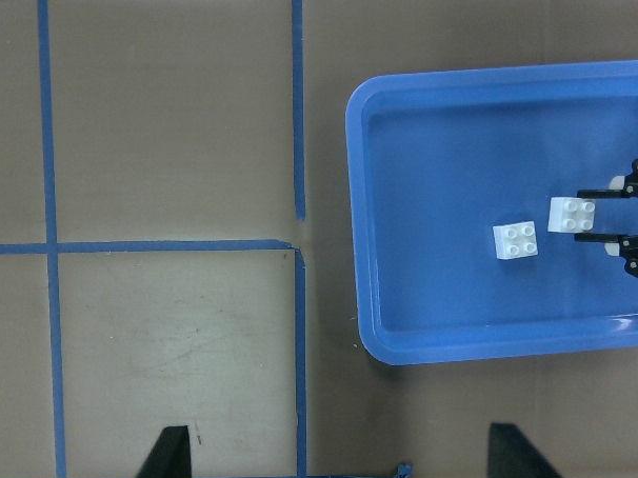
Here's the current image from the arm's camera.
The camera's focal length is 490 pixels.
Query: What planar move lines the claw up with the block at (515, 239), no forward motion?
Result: Right by 184 mm / up by 38 mm
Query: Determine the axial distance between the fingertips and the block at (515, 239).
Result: Roughly 308 mm
